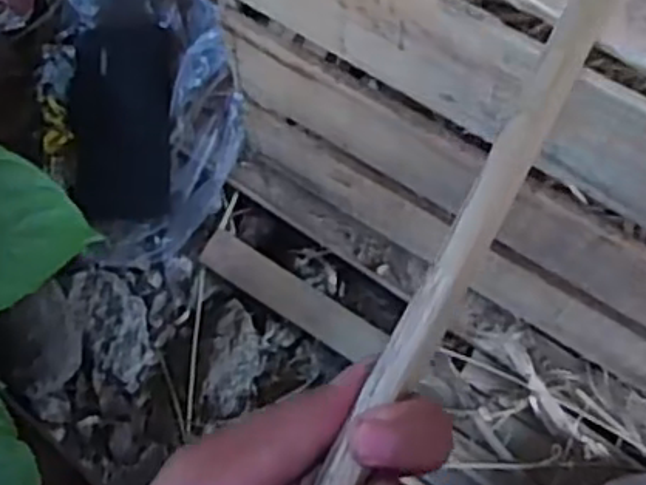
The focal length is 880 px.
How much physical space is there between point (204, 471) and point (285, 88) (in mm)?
331

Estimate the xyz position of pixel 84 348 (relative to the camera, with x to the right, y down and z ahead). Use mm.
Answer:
(-182, 80, 674)

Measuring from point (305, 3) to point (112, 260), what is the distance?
1.161 ft

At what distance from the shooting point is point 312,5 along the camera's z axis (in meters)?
0.416

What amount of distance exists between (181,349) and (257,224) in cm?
12.1

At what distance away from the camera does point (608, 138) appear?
369 mm

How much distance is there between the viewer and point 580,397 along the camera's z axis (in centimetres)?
64.5

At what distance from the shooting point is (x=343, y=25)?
0.415 metres

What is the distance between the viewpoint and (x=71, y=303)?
678 millimetres

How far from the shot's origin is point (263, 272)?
2.283 ft

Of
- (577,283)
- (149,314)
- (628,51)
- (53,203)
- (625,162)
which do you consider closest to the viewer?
(628,51)

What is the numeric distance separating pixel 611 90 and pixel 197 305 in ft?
1.419

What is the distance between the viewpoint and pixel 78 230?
0.434 metres

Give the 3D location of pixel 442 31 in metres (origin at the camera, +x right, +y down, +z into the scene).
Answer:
(0.051, -0.089, 0.368)

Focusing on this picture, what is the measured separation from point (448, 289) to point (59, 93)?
1.720ft

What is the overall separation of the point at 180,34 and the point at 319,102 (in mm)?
246

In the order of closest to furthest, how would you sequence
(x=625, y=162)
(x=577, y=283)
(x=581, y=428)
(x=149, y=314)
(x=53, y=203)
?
(x=625, y=162), (x=53, y=203), (x=577, y=283), (x=581, y=428), (x=149, y=314)

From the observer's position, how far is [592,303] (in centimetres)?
54.8

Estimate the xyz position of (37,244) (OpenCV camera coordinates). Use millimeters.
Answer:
(-135, 1, 417)

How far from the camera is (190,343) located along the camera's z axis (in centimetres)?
70.0

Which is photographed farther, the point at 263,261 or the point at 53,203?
the point at 263,261

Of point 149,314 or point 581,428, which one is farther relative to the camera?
point 149,314

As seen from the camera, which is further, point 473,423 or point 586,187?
point 473,423
